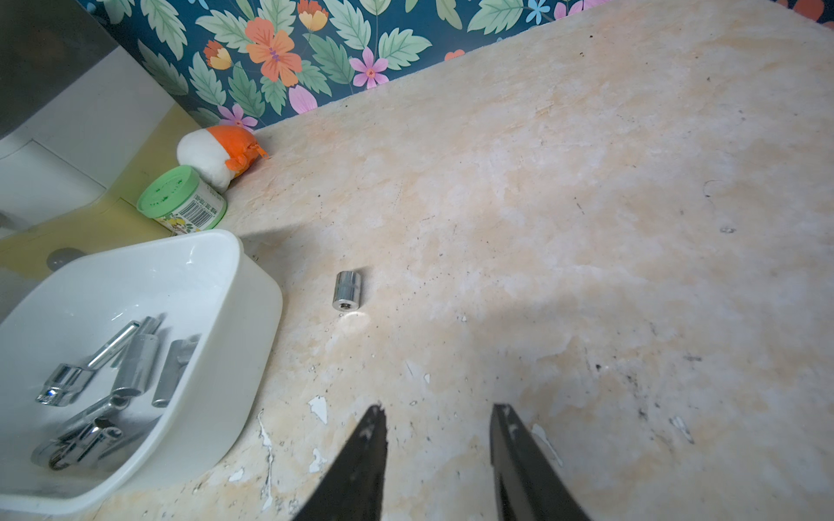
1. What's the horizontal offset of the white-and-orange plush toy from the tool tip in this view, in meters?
0.263 meters to the left
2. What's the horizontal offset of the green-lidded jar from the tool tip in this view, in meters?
0.277 meters to the left
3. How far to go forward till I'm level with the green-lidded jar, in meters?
approximately 0.245 meters
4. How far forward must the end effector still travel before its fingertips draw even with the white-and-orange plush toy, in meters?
approximately 0.311 meters
